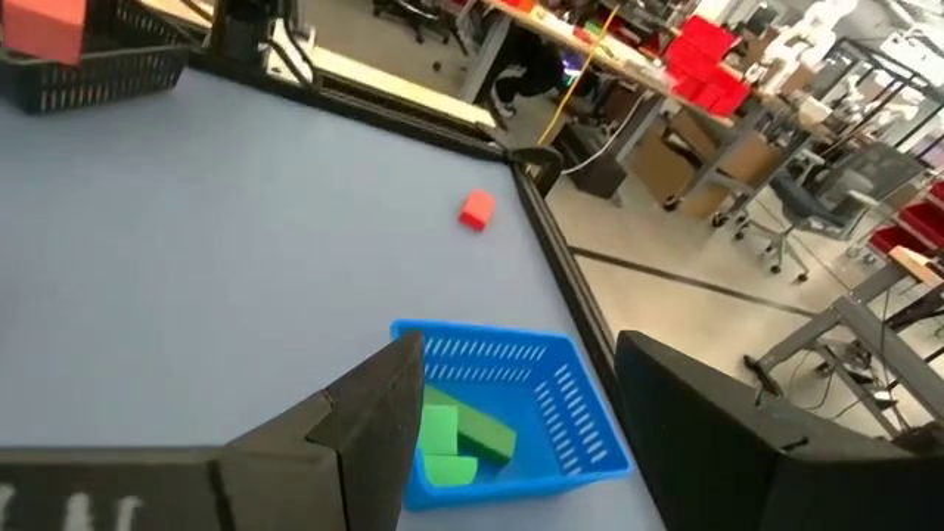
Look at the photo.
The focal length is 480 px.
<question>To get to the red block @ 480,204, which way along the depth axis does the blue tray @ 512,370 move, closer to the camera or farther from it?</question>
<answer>farther</answer>
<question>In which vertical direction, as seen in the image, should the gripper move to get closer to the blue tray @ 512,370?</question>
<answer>down</answer>
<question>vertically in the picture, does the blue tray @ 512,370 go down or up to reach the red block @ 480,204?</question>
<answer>up</answer>
